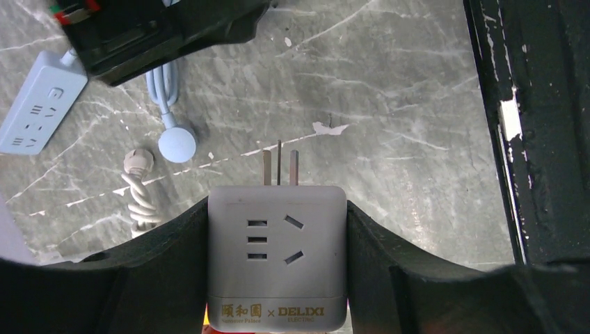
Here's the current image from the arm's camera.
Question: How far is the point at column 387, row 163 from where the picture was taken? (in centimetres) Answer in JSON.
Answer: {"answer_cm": 25.9}

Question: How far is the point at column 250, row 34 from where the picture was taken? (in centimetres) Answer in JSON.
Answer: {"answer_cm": 21.9}

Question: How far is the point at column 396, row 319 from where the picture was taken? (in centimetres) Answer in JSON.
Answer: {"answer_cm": 7.2}

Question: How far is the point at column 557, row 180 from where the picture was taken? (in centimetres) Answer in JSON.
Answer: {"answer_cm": 21.6}

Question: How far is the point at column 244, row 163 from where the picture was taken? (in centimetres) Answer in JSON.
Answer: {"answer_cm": 31.2}

